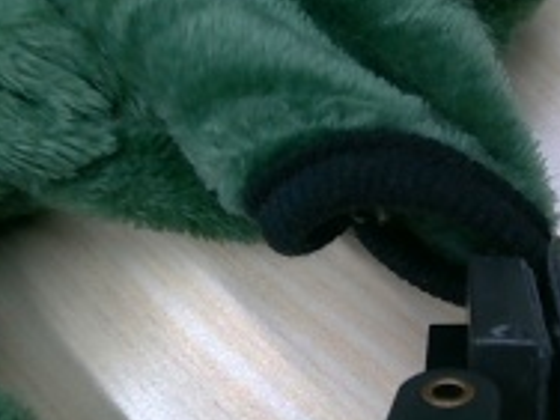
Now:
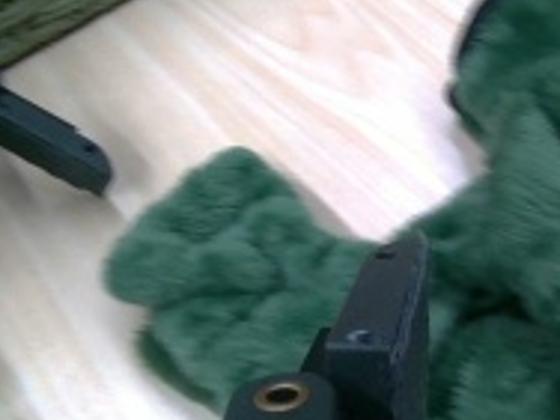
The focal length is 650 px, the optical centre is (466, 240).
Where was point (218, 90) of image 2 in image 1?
out of view
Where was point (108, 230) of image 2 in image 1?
out of view
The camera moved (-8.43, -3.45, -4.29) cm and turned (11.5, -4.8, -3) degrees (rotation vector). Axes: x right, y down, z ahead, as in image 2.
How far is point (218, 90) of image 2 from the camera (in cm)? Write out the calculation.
In image 1: out of view, so can't triangulate
Estimated depth ~ 26.3 cm
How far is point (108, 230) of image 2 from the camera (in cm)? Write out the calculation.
In image 1: out of view, so can't triangulate
Estimated depth ~ 23.1 cm
